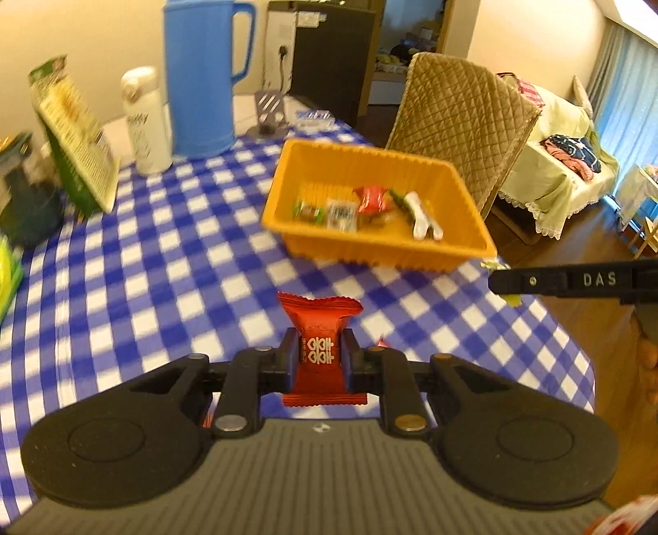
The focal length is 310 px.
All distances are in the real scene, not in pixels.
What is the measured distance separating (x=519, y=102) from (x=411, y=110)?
0.361 metres

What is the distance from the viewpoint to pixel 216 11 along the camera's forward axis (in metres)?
0.340

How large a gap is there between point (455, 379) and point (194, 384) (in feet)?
0.242

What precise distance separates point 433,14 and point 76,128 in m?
4.898

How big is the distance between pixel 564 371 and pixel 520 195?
1709 mm

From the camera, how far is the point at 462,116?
753 mm

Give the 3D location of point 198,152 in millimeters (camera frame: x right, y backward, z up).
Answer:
(-221, -502, 197)

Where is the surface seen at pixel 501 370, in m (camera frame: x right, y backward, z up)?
(0.204, -0.288, -0.124)

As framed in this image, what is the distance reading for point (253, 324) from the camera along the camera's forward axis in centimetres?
29.9

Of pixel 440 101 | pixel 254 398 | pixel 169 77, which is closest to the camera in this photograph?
pixel 254 398

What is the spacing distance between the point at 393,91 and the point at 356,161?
122.90 inches

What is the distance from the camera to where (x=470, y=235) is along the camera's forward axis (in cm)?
36.8

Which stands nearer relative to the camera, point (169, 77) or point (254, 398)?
point (254, 398)

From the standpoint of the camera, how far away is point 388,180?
0.472m

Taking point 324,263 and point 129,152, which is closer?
point 324,263

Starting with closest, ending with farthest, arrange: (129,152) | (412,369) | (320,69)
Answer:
1. (412,369)
2. (129,152)
3. (320,69)

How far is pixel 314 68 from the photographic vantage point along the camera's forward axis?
2.901ft

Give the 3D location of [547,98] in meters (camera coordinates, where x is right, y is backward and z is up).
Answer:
(1.797, -1.684, 1.286)

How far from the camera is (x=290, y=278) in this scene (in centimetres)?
34.6

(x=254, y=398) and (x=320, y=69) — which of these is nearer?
(x=254, y=398)

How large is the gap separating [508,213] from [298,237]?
6.478 ft

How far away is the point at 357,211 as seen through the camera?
0.404 metres

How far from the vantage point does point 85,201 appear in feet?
1.168
